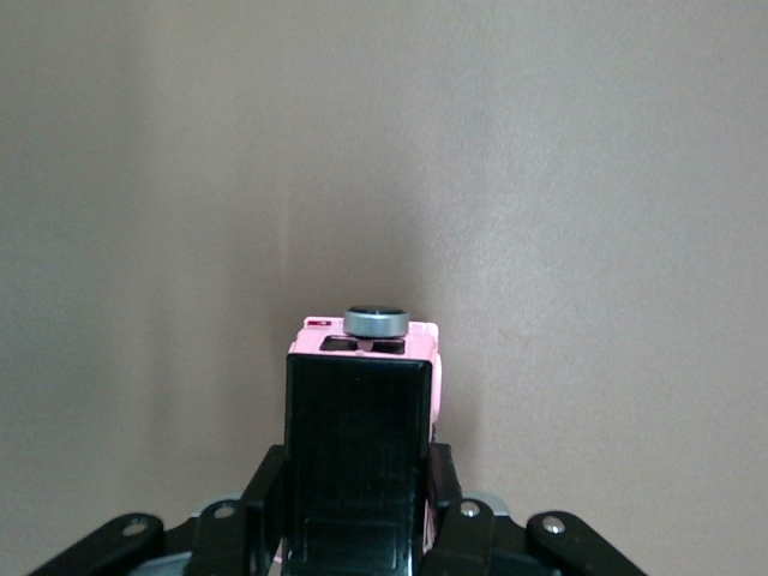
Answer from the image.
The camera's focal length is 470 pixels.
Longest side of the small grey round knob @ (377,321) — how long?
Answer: 1.9 cm.
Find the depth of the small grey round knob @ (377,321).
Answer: 13.7 cm.
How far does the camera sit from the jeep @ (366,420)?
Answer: 12.6 cm.
